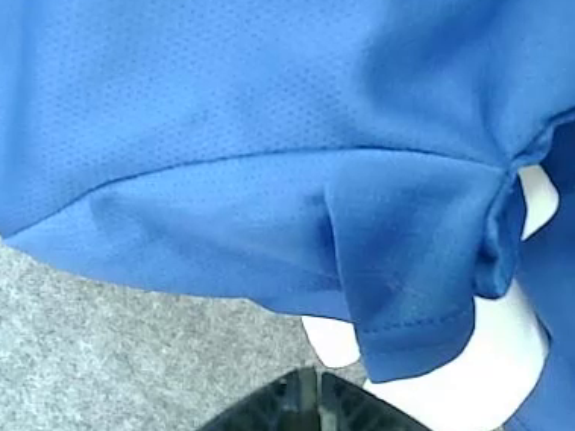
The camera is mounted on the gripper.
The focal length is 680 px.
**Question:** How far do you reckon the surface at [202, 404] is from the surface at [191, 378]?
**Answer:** About 1.0 cm.

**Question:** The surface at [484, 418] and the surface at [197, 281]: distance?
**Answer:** About 8.6 cm.

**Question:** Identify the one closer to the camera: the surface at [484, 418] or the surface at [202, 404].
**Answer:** The surface at [484, 418].

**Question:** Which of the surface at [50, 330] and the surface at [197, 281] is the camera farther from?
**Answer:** The surface at [50, 330].

